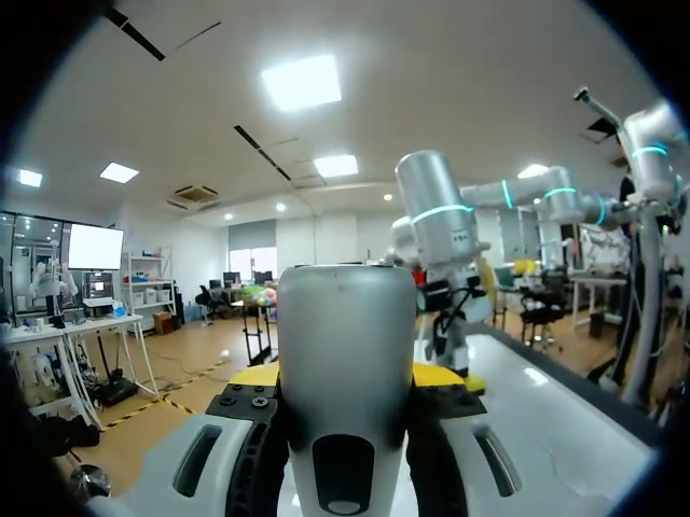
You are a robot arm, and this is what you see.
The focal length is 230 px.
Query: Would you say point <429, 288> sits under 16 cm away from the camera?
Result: No
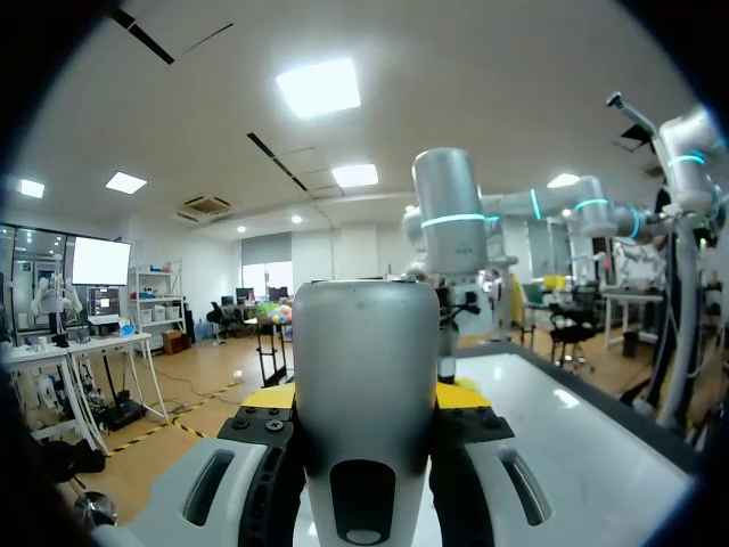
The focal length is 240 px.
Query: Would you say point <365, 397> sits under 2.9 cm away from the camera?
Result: No
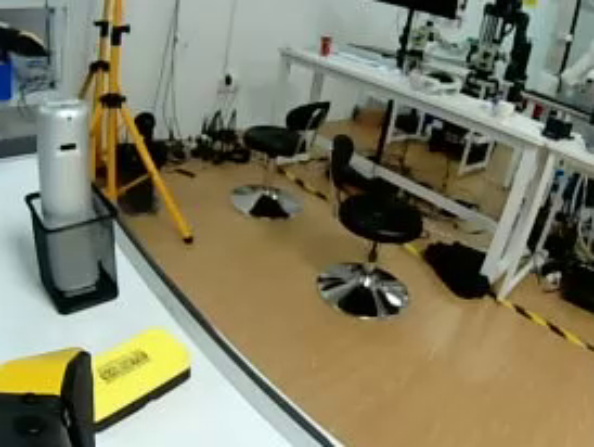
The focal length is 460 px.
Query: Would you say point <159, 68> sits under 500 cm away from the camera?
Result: Yes
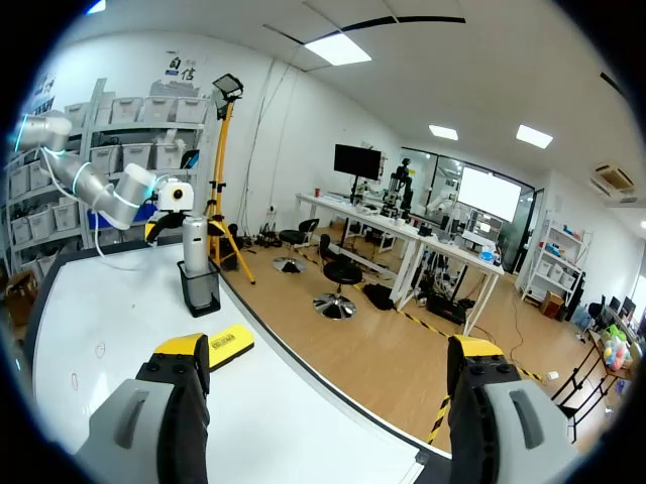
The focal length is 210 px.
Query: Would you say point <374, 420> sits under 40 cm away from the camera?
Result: Yes
